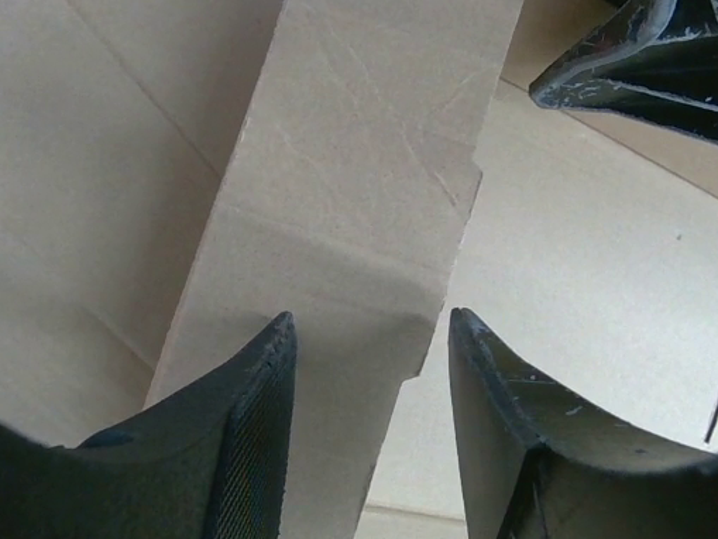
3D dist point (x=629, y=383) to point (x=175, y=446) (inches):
10.6
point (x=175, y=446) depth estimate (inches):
2.8
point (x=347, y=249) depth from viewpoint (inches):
6.0
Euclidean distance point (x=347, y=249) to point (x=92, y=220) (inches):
3.5
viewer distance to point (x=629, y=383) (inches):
11.4
